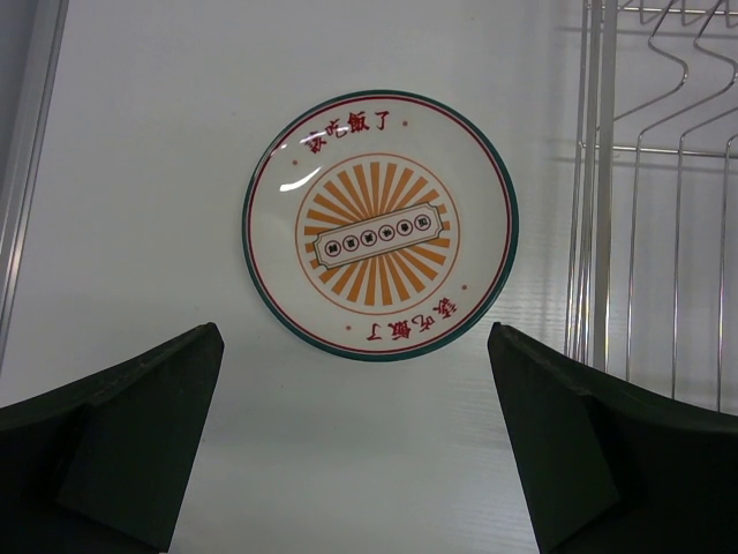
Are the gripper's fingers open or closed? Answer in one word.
open
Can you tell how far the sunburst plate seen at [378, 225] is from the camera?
Approx. 0.345 m.
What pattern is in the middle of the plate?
orange rays spreading from the center
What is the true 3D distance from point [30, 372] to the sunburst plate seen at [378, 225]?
Approx. 0.295 m.
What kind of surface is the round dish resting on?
a smooth white surface
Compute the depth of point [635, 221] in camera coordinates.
Approx. 0.337 m.
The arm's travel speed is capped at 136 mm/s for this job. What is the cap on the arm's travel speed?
136 mm/s
